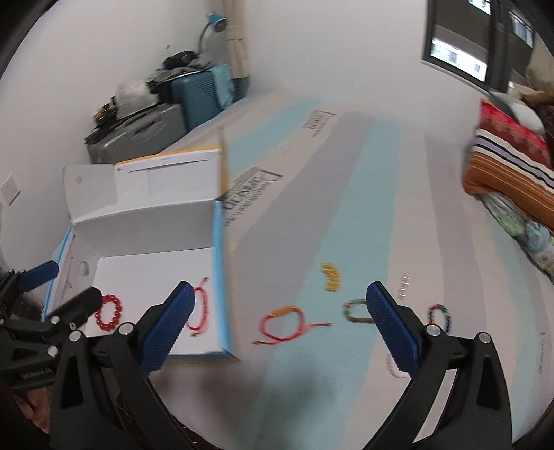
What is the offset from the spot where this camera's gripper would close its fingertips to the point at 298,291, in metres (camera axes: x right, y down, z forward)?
(0.027, 0.077, 0.224)

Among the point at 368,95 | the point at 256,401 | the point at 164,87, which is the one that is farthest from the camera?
the point at 368,95

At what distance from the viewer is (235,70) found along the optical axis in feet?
3.086

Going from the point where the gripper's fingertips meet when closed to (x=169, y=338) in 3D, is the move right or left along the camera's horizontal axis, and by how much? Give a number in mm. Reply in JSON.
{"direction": "left", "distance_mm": 52}

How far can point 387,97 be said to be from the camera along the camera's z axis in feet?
2.817

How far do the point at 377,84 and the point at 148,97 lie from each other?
1.091 m

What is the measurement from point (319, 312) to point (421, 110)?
1102 mm

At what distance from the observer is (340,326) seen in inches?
12.12

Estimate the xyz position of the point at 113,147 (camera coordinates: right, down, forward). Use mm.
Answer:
(-623, -286, 564)

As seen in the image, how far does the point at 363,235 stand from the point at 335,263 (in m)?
0.108

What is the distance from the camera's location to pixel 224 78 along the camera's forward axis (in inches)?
36.52

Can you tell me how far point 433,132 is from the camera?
847 millimetres

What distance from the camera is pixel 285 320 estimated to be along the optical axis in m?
0.313

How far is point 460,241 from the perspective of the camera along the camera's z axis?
450 millimetres

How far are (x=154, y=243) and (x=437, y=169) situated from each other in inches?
39.26

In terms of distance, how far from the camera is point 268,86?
1.084 meters

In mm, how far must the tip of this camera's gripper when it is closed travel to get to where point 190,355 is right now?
154

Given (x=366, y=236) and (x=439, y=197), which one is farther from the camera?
(x=439, y=197)

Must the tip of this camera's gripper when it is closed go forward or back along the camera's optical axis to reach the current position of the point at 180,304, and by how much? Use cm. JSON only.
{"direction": "back", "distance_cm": 3.8}

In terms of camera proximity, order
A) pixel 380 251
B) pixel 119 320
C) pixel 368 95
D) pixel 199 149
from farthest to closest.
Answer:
pixel 368 95 > pixel 199 149 > pixel 380 251 > pixel 119 320

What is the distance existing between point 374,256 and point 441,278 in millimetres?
178

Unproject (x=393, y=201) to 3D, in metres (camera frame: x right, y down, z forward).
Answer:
(0.314, -0.068, 0.549)

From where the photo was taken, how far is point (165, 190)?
0.511 metres

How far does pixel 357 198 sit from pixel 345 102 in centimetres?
74.7

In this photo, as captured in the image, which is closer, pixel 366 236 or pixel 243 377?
pixel 243 377

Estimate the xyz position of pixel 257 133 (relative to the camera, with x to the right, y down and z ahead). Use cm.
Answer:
(-10.0, -37.2, 79.9)

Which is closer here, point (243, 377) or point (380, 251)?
point (243, 377)
